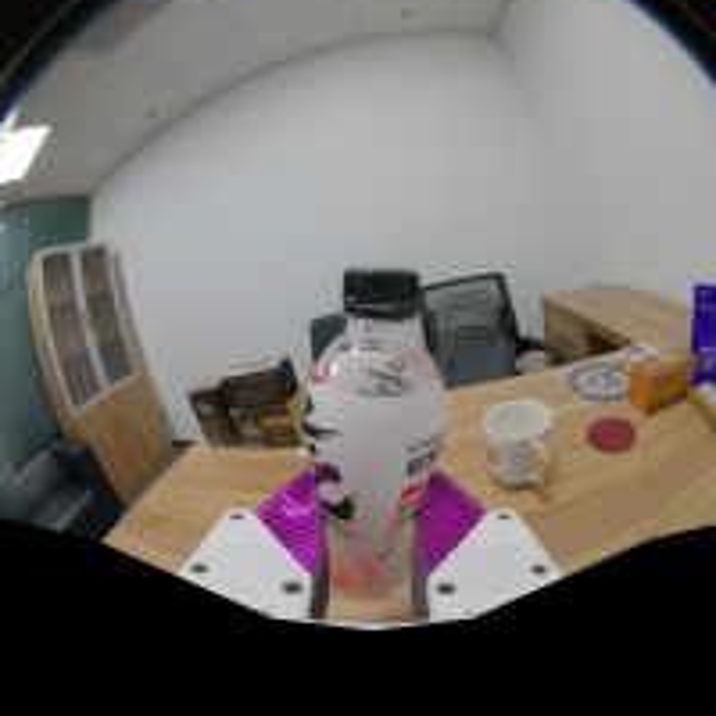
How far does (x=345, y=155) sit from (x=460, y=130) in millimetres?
666

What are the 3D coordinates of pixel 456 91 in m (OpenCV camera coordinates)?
(0.551, -1.545, 1.235)

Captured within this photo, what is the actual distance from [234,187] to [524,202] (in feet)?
5.606

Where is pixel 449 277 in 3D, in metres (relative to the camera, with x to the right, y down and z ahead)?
(0.489, -0.432, 1.596)

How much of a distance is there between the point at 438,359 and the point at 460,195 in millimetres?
936

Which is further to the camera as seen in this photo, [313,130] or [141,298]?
[141,298]

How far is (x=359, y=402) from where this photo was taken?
9.1 centimetres

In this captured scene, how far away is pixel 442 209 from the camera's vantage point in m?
1.492

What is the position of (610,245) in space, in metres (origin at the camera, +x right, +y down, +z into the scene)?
(1.224, -0.540, 1.068)

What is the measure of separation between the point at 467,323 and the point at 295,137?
143.3 cm

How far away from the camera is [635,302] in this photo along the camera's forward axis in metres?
0.806

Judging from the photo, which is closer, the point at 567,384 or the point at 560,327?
the point at 567,384

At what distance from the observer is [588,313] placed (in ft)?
2.821

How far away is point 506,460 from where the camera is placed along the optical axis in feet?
1.072

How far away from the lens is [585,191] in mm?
1113

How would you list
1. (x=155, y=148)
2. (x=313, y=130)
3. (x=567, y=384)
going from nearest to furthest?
(x=567, y=384) → (x=313, y=130) → (x=155, y=148)

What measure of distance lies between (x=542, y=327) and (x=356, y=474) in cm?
184.0

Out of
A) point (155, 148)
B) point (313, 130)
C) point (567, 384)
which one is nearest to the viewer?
point (567, 384)

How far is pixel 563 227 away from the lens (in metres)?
1.387

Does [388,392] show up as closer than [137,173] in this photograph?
Yes

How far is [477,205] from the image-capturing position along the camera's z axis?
4.760 ft

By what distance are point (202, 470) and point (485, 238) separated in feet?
5.350

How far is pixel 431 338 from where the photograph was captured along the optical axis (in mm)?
1279
